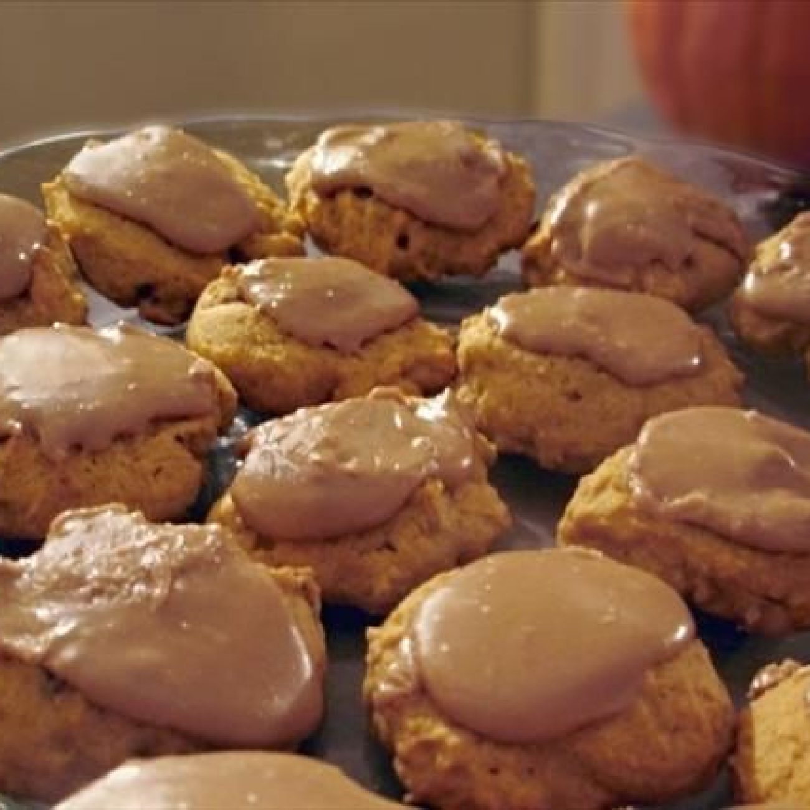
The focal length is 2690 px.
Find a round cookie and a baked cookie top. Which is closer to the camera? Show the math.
Round cookie: pixel (367, 496), depth ≈ 52.5 cm
Baked cookie top: pixel (540, 642), depth ≈ 47.7 cm
Depths: 47.7 < 52.5
Closer to the camera: baked cookie top
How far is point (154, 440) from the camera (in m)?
0.546
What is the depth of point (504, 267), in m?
0.656
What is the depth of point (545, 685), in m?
0.472
